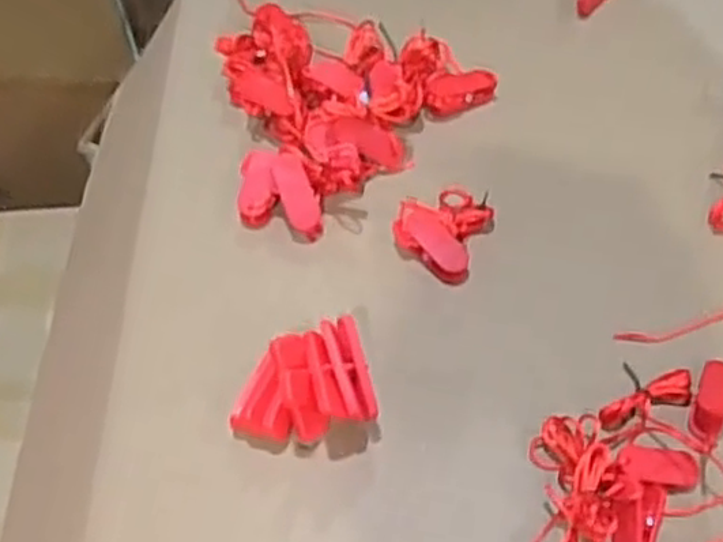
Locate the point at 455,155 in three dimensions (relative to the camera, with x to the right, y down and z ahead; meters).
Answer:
(0.066, -0.079, 0.631)

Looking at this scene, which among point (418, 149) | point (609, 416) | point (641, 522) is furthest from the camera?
point (418, 149)

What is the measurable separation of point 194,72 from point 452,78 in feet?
0.64

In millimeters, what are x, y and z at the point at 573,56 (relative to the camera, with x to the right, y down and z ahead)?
(159, -159, 676)

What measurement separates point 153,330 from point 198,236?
75mm

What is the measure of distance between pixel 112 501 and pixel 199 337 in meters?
0.11

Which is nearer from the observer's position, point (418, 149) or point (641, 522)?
point (641, 522)

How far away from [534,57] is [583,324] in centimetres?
23.1

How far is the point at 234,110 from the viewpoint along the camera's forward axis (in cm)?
68.4

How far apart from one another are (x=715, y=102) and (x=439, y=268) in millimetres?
243

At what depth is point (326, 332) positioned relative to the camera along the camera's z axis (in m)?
0.51

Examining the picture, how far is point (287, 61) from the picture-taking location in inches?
25.54

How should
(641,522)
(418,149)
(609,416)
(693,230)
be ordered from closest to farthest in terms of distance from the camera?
1. (641,522)
2. (609,416)
3. (693,230)
4. (418,149)

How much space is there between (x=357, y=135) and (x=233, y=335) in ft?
0.52

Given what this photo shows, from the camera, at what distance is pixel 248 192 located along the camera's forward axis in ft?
2.02

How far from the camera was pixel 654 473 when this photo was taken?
0.46 metres

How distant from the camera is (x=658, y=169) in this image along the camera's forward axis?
1.975 feet

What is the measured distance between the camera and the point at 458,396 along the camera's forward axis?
52.8 cm

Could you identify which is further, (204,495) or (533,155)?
(533,155)

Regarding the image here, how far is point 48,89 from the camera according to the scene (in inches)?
37.02

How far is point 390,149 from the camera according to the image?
0.62 m

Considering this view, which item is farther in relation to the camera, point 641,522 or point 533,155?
point 533,155

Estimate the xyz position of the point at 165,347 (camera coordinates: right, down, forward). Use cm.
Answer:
(-11.6, 4.7, 56.3)
